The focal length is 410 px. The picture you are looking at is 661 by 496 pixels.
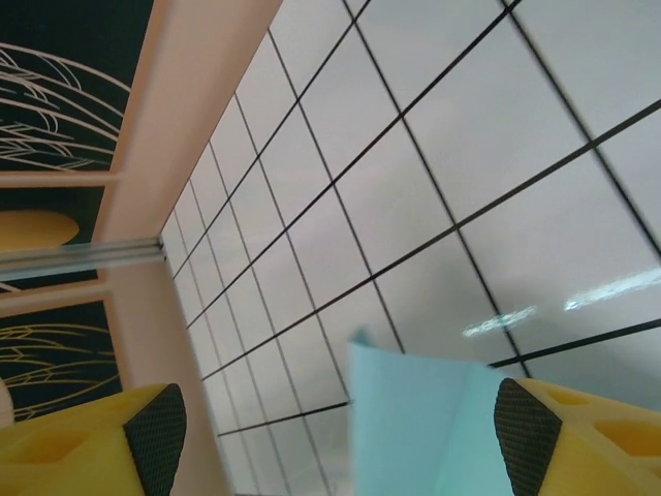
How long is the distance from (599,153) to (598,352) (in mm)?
114

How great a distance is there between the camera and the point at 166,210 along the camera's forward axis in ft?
2.47

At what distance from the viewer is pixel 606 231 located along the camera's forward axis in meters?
0.23

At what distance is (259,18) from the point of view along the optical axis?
1.453 feet

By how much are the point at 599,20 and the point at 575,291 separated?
149 millimetres

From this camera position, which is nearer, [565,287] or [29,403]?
[565,287]

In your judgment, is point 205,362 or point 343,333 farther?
point 205,362

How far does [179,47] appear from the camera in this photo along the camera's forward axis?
44.9cm

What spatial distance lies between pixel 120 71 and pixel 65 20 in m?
0.08

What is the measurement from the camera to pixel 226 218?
579 mm

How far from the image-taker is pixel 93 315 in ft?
2.58

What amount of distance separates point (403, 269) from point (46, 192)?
22.16 inches

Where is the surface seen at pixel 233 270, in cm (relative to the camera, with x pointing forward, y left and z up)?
(58.3, 13.7, -2.5)

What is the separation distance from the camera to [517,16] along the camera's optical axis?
24.6cm

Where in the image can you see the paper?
[413,424]

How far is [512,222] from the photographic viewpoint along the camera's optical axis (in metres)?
0.27

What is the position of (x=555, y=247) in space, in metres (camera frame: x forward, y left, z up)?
(0.247, -0.137, 0.003)
